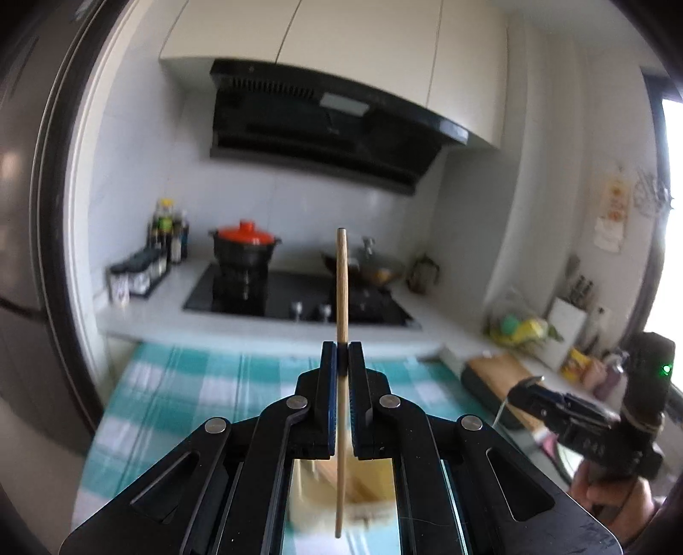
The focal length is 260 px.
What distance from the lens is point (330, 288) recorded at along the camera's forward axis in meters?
1.04

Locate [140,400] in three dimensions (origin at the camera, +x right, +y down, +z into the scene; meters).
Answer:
(-0.398, 0.235, 0.375)

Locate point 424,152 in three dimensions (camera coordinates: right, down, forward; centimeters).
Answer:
(34.9, -53.1, 94.6)

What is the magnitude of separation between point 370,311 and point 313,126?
27.61 inches

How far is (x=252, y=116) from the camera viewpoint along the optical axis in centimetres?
75.6

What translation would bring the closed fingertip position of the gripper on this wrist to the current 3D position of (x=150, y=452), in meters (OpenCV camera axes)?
(-0.314, 0.249, 0.154)

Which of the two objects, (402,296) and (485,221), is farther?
(402,296)

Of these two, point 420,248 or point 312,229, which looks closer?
point 312,229

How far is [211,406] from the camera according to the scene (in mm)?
438

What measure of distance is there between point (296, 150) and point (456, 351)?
2.979 ft

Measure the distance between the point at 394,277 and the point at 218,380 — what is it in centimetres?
64.4

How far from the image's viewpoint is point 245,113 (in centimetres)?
74.1

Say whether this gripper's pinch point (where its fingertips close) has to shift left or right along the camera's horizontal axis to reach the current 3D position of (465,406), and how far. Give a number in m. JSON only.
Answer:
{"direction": "right", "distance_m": 0.331}

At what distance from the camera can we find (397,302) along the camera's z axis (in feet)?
3.40

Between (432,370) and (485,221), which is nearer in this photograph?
(432,370)

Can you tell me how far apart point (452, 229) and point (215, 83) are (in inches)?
44.11

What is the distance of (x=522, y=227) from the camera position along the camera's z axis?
834 mm

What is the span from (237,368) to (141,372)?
23.6cm

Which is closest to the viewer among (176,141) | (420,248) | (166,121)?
(166,121)

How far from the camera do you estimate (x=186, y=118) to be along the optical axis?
2.666 feet

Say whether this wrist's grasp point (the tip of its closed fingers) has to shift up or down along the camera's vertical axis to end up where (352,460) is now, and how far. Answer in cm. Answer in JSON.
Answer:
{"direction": "down", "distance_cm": 23.1}

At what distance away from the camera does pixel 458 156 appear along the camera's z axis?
1077mm

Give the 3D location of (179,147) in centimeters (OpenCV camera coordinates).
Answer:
(-67.0, -56.8, 84.8)

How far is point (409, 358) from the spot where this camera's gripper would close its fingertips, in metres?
0.69

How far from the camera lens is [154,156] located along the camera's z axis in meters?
0.69

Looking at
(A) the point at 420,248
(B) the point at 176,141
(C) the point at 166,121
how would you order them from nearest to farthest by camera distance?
(C) the point at 166,121
(B) the point at 176,141
(A) the point at 420,248

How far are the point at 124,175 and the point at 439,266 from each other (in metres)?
1.30
